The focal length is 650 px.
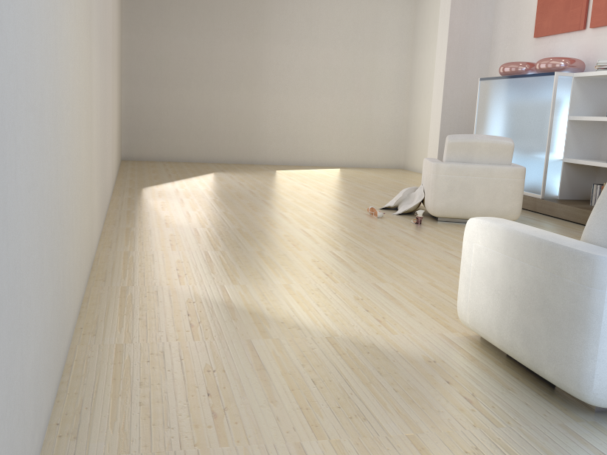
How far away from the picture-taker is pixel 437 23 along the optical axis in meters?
11.5

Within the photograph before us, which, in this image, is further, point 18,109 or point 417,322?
point 417,322

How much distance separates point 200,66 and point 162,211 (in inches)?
244

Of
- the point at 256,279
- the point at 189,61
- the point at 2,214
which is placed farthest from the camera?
the point at 189,61

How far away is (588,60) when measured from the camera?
7.67 m

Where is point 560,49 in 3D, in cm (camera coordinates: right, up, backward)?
(319, 222, -817)

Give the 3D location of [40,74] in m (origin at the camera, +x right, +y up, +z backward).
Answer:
(-0.71, 0.41, -1.75)

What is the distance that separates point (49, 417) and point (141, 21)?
10416mm

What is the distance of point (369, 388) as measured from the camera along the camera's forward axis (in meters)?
2.38

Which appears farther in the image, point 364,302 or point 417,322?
point 364,302

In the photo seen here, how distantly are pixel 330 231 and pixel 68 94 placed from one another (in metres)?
3.31

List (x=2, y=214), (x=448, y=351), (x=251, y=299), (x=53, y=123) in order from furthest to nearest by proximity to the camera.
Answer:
(x=251, y=299) > (x=448, y=351) > (x=53, y=123) > (x=2, y=214)

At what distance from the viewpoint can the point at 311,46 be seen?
1212cm

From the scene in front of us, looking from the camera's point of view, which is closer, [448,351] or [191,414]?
[191,414]

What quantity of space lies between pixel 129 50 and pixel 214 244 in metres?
7.71

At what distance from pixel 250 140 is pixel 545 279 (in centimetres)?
1014

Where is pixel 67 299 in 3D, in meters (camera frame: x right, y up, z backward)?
(-0.91, -0.28, -2.51)

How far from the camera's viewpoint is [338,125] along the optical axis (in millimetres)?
12513

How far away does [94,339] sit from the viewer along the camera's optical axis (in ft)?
8.90

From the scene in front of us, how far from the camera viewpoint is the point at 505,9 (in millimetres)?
9381

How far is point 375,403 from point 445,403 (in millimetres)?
249

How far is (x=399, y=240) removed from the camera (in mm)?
5295

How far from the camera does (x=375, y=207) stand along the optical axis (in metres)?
7.18
